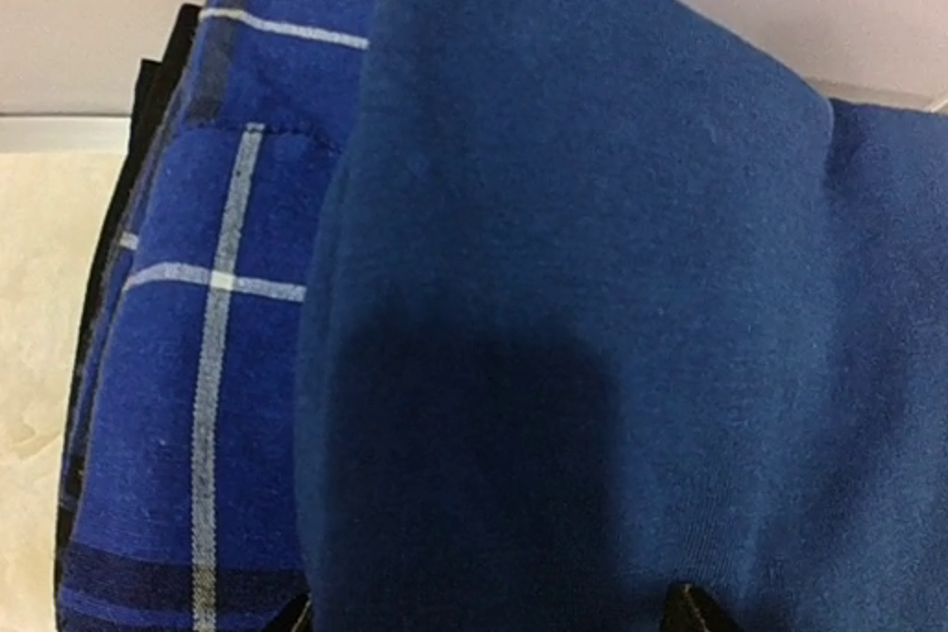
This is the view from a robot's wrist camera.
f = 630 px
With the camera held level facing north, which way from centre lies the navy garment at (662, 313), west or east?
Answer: East
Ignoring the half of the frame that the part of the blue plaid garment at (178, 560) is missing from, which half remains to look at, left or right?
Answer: Left
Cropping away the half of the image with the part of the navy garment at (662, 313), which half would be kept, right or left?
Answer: Left
